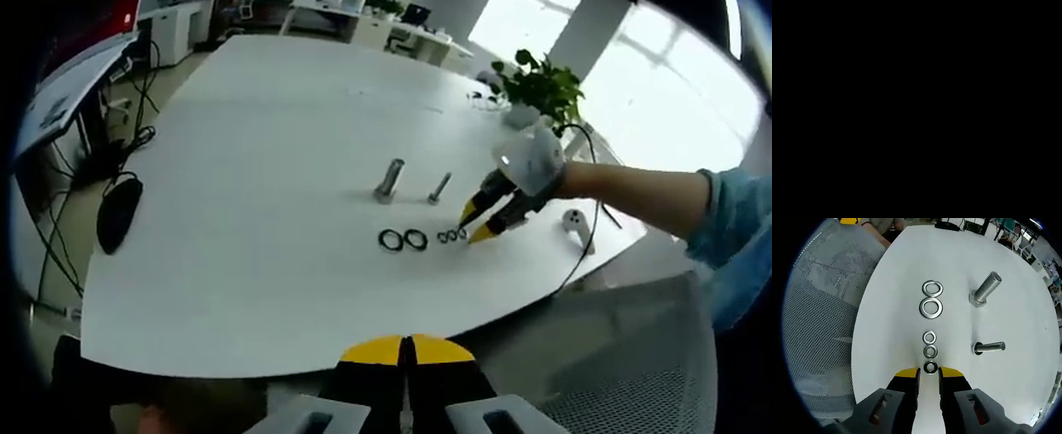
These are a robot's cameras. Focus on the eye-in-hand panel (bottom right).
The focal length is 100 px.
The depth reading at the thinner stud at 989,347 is 9.0 cm.
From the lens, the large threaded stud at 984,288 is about 10.8 cm away.
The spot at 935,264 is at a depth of 16.9 cm.
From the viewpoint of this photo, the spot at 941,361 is 12.4 cm away.
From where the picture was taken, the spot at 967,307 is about 14.3 cm away.
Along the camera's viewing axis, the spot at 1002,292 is 15.2 cm out.
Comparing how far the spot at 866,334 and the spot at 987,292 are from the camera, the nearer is the spot at 987,292.
